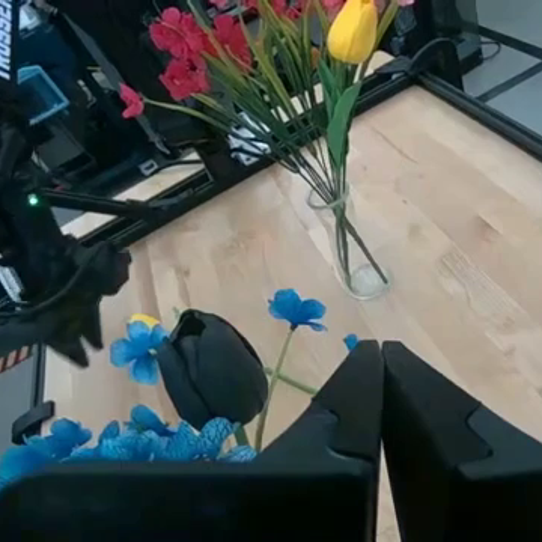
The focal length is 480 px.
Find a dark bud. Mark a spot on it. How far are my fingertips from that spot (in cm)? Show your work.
Where the fingertips would meet: at (383, 355), depth: about 10.9 cm
Dark bud: at (214, 366), depth: about 15.8 cm
Ahead = object depth - fingertip depth = 15.8 - 10.9 = 4.9 cm
Right of the fingertips: about -5.1 cm
Down from the fingertips: about 1.2 cm
Straight-line distance = sqrt(ahead^2 + right^2 + down^2) = sqrt(4.9^2 + (-5.1)^2 + 1.2^2) = 7.2 cm
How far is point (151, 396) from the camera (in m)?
0.576
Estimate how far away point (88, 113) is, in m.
2.615
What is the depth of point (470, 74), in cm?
241.7
